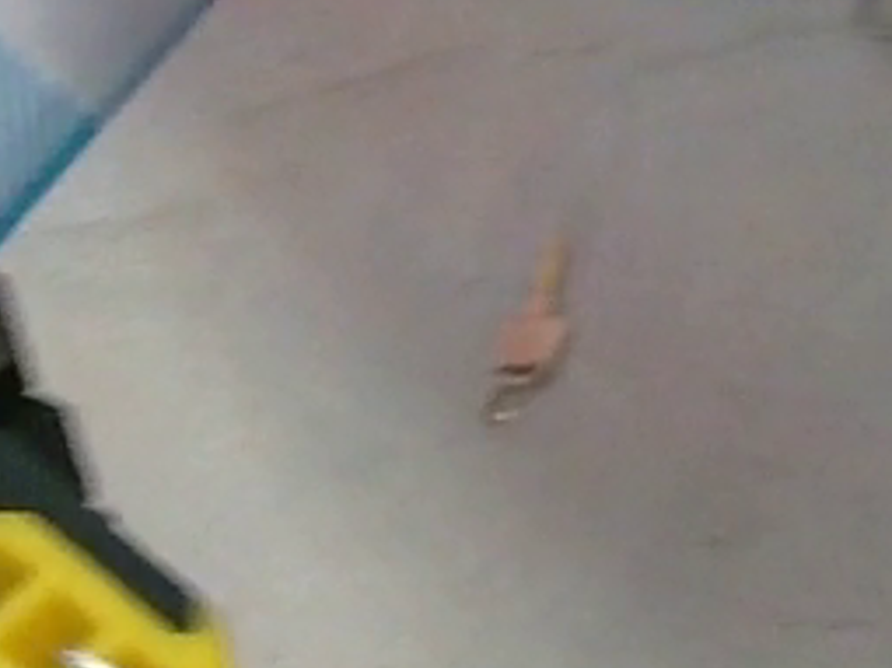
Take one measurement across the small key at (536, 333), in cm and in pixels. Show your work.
Actual span ≈ 4.9 cm
Edge pixels: (493, 420), (565, 276)
Span in pixels = √((565 - 493)² + (420 - 276)²) = 161 px
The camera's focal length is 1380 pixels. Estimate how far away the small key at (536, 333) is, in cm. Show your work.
Distance from the camera = focal length × actual span / span in pixels = 1380 × 4.9 / 161 = 42.0 cm
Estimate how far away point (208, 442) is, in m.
0.484
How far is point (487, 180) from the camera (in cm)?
45.5
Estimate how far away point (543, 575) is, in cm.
36.0
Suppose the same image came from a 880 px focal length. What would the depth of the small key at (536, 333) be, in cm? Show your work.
Distance from the camera = focal length × actual span / span in pixels = 880 × 4.9 / 161 = 26.8 cm
